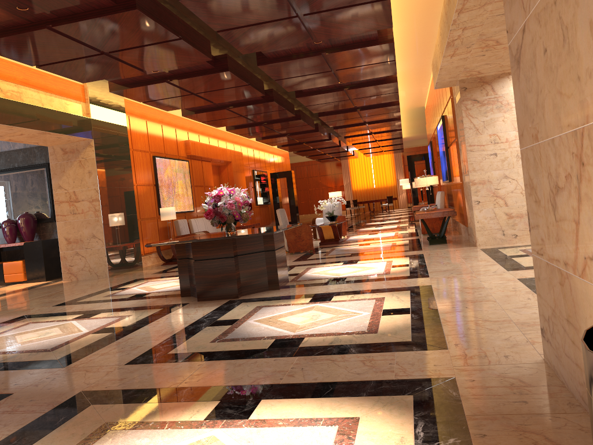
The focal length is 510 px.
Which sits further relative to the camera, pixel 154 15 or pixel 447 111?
pixel 447 111

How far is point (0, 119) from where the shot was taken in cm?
782

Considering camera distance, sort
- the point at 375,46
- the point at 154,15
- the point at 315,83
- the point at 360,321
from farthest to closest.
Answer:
1. the point at 315,83
2. the point at 375,46
3. the point at 154,15
4. the point at 360,321

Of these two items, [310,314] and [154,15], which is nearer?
[310,314]

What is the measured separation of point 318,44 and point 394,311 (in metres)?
4.67

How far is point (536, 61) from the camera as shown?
7.82ft

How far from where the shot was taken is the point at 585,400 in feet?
7.28

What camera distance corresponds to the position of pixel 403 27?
32.5 ft

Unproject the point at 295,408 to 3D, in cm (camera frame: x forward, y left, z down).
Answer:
(260, 1, 105)

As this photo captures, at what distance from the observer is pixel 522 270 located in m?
5.74

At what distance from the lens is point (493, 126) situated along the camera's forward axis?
8.25 meters

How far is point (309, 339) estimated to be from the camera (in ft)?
12.7

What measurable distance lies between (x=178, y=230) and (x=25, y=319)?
636 cm

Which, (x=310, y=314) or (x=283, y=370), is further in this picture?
(x=310, y=314)

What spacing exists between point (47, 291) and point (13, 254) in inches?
139

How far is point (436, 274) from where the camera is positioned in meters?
6.16

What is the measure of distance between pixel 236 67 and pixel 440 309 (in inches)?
230

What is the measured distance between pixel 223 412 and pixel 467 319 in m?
2.14

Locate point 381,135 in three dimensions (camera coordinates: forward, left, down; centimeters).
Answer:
(1994, -330, -257)

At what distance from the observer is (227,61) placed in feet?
27.2

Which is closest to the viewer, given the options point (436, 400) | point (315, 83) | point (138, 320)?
point (436, 400)

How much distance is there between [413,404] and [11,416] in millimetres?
2264

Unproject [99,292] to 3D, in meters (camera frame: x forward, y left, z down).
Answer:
(7.96, 3.06, 1.41)
